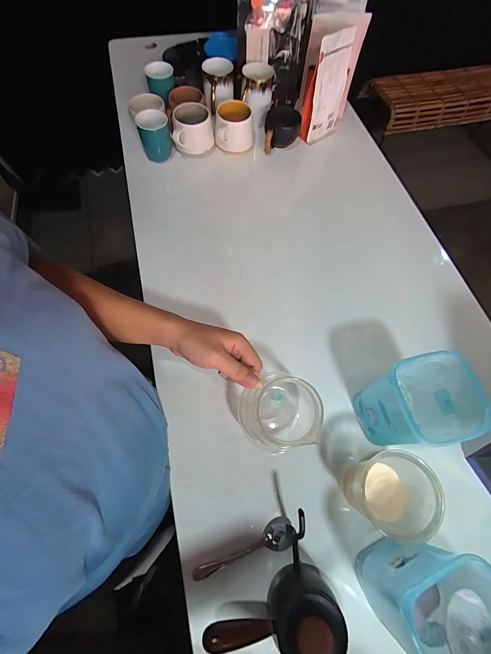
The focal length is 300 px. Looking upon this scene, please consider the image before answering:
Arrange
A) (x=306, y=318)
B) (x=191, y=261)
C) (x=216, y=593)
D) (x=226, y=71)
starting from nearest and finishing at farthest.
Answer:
1. (x=216, y=593)
2. (x=306, y=318)
3. (x=191, y=261)
4. (x=226, y=71)

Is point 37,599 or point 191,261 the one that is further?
point 191,261

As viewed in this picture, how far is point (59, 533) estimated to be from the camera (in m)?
0.202

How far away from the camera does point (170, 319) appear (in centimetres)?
36.9

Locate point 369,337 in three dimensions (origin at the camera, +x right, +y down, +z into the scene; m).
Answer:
(0.218, 0.019, 0.536)

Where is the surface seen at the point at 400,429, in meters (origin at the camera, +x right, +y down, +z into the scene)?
(0.183, 0.121, 0.357)

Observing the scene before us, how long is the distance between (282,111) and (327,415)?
0.658 metres

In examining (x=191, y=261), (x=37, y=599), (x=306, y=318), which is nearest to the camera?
(x=37, y=599)

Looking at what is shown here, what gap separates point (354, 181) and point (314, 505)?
0.706 meters

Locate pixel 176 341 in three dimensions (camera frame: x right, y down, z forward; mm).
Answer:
(-82, 17, 363)

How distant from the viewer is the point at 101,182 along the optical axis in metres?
1.936

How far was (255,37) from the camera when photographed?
2.196 ft

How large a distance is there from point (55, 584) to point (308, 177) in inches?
32.37

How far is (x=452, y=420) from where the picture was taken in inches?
15.47

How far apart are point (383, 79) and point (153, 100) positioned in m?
1.728

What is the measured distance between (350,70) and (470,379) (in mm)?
723

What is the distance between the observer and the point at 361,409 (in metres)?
0.446

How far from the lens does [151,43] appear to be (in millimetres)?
909

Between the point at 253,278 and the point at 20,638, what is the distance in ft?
1.661

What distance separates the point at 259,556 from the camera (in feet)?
1.292

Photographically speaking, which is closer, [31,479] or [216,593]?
[31,479]

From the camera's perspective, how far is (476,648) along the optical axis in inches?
10.35

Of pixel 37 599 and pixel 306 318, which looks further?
pixel 306 318
